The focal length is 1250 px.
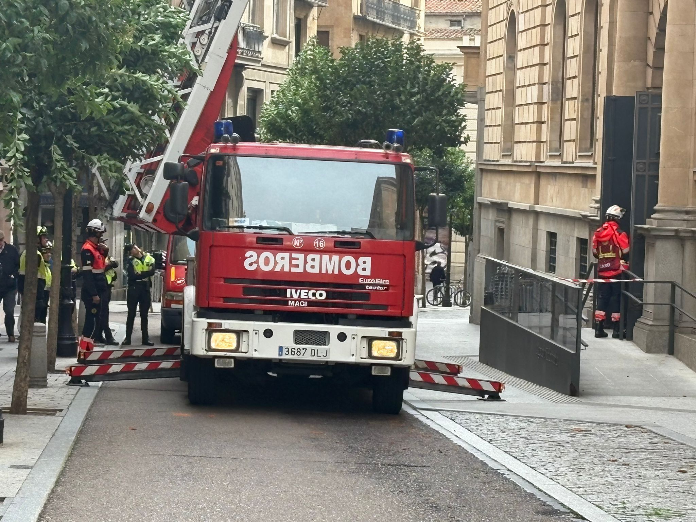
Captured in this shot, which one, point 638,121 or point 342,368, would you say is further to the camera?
point 638,121

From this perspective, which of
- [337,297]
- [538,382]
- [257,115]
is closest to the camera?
[337,297]

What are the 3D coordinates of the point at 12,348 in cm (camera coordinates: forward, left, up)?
(1780, 479, -125)

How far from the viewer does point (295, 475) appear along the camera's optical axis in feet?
28.0

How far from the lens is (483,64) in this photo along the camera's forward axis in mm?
29812

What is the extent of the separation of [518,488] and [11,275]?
12115mm

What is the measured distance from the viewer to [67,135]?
12617 mm

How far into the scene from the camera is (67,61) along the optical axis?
958 centimetres

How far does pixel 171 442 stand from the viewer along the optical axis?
970 cm

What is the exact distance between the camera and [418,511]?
7523 mm

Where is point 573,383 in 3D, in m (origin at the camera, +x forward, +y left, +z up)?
(14.07, -2.54, -1.38)

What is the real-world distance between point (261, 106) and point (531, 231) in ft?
79.6

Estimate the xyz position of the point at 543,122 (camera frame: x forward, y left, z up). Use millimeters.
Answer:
(24312, -3813, 2695)

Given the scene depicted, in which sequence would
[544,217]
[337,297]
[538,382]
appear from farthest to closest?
[544,217], [538,382], [337,297]

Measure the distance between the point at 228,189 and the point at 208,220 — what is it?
345 mm

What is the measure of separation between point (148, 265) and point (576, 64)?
338 inches

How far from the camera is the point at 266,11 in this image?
46.7m

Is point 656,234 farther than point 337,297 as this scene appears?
Yes

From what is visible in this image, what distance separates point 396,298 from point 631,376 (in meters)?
4.75

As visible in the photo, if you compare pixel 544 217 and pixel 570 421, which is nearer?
pixel 570 421

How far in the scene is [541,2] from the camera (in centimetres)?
2433

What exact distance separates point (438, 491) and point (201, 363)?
4103mm

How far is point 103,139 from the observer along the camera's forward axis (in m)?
13.1
